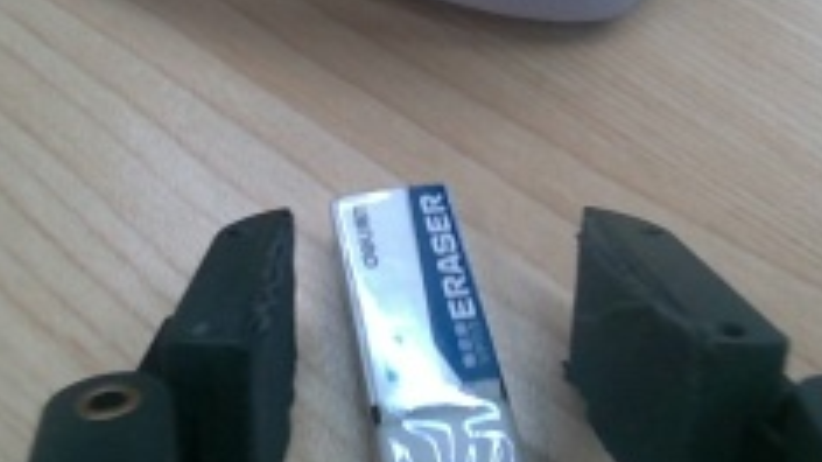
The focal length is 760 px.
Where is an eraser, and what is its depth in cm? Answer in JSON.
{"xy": [449, 460], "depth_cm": 9.3}
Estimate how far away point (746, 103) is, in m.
0.135
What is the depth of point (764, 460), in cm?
6.9
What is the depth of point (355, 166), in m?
0.127
